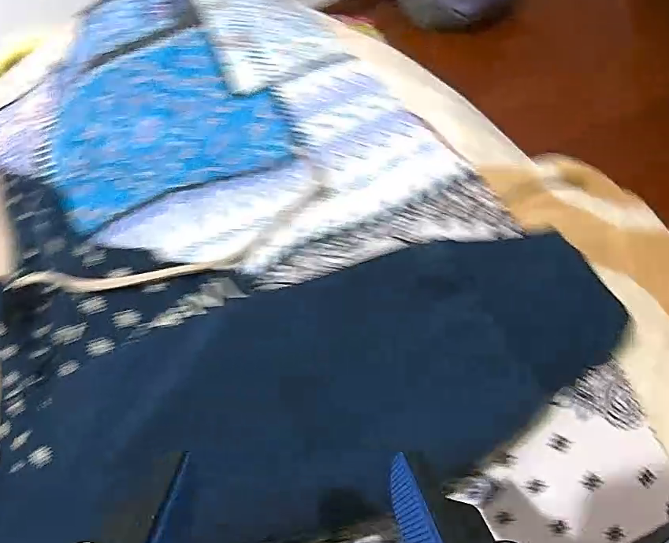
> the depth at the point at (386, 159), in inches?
12.4 inches from the camera.
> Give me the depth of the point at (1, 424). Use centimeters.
The camera is 24.9 centimeters from the point at (1, 424).
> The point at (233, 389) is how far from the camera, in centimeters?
Depth: 22.0 centimeters.
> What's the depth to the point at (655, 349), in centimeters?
Its depth is about 17.6 centimeters.
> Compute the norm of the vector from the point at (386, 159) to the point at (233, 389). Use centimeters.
~18.1 centimeters
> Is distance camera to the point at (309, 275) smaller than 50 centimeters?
yep
